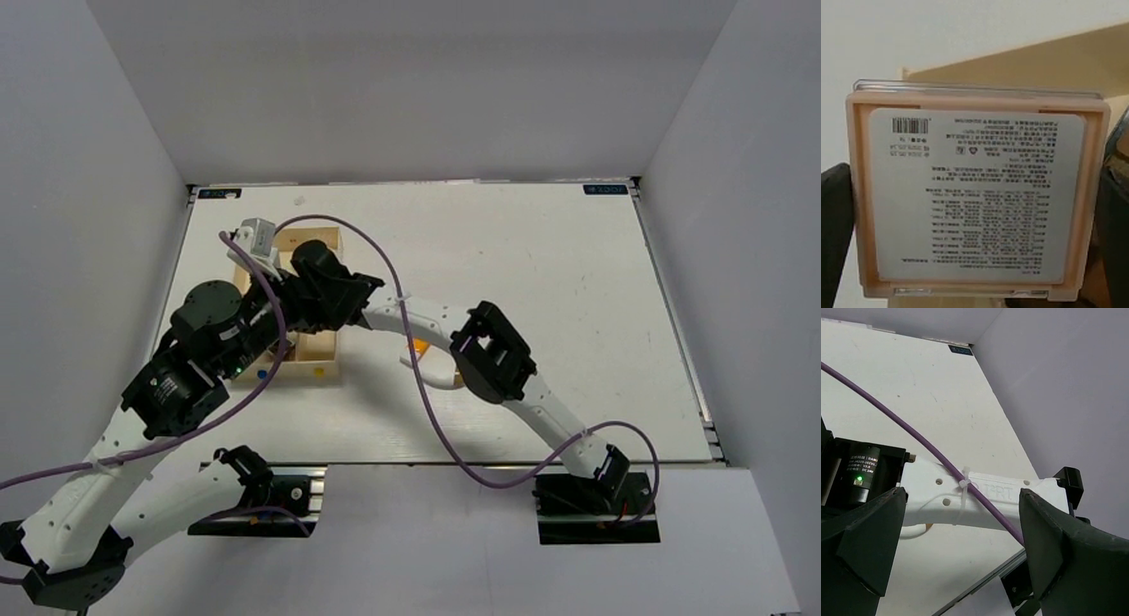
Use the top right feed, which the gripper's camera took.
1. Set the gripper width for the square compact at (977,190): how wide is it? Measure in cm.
roughly 6.7cm
